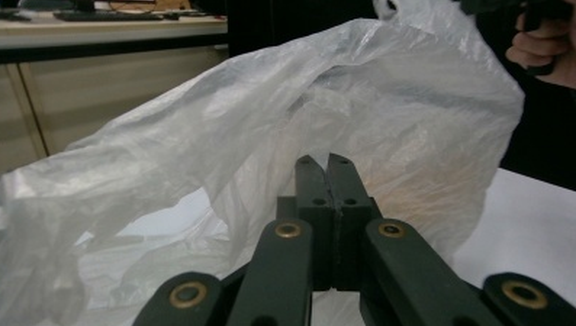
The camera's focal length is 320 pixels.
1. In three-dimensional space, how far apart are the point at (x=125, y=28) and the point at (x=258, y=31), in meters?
0.502
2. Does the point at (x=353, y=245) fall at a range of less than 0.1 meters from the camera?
yes
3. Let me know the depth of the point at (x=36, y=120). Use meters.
1.221
